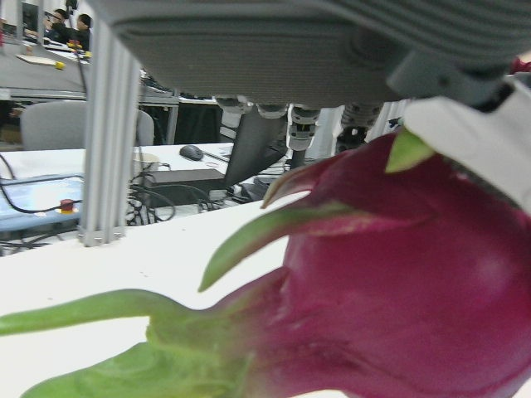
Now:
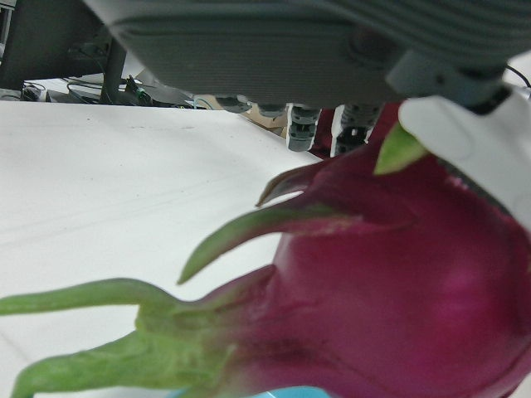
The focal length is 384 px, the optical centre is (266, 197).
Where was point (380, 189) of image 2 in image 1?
moved
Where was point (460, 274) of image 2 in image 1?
moved
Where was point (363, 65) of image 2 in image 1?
on the gripper
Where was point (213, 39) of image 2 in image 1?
on the gripper
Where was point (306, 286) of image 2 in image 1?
moved
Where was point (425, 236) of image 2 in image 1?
moved
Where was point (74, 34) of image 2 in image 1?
[269, 136]
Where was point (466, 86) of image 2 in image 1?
on the gripper
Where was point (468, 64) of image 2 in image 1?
on the gripper
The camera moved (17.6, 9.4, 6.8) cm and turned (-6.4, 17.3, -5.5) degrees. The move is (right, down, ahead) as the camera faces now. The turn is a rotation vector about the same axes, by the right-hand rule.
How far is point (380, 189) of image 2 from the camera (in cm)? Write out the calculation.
In image 1: it moved, so can't triangulate
Depth by eye ≈ 11.1 cm
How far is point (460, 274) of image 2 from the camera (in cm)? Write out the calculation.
In image 1: it moved, so can't triangulate
Depth by eye ≈ 10.0 cm
